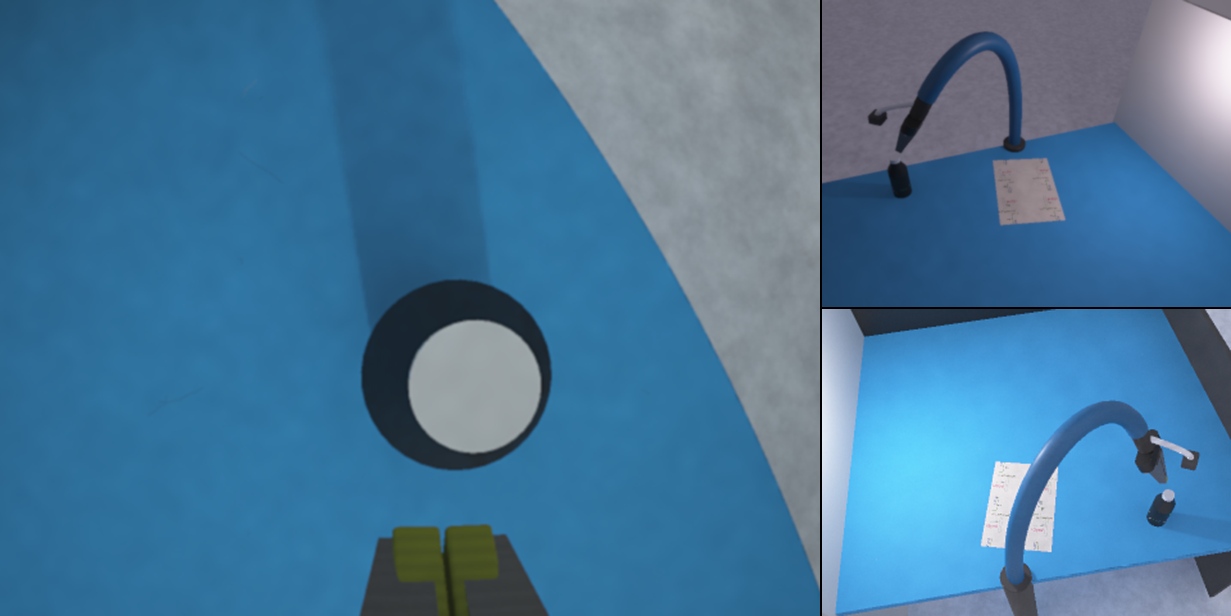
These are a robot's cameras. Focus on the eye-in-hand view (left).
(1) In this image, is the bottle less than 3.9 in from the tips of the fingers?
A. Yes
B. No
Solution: A.
